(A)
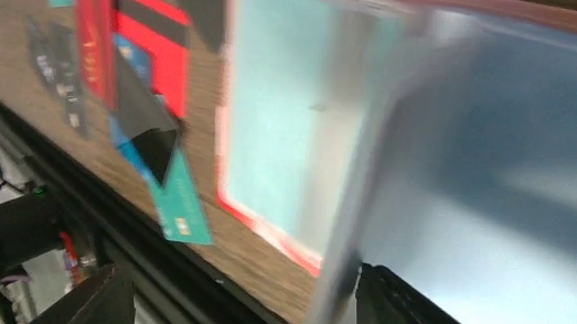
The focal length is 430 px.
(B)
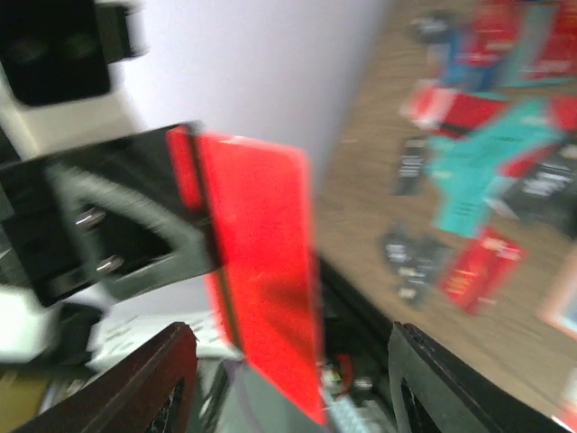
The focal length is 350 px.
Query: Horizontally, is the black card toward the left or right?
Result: Right
